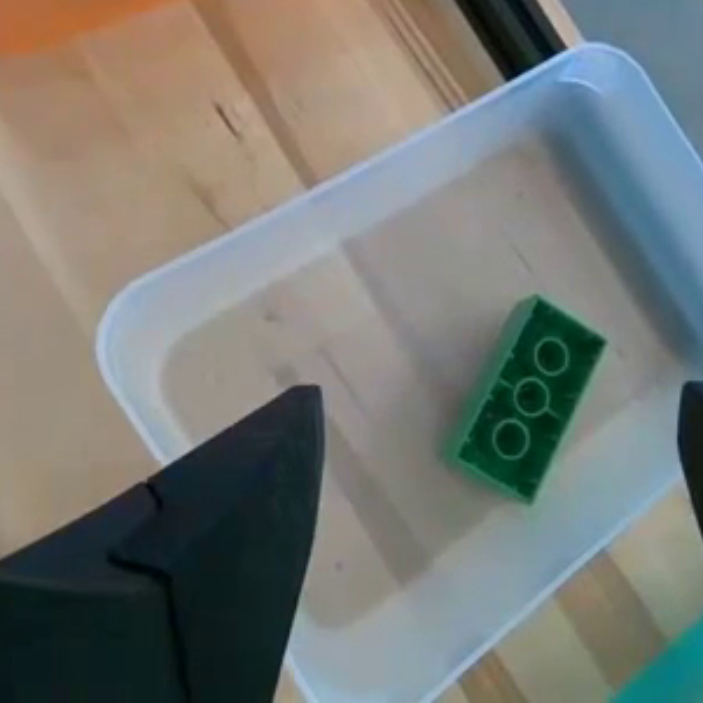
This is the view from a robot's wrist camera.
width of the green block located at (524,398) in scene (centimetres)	3.5
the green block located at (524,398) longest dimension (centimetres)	6.4
